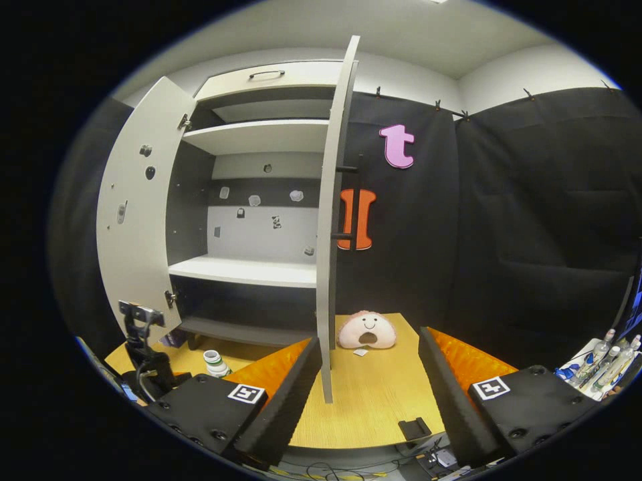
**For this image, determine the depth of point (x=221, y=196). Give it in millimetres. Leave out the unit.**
789

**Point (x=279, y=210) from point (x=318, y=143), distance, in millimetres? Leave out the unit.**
313

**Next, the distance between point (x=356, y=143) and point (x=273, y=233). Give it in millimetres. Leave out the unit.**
644

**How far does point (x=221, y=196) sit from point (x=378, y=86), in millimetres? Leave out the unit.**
1171

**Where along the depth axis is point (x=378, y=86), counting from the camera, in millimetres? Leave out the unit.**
983

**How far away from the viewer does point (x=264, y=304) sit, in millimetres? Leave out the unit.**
840

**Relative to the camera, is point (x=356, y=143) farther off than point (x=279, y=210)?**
Yep

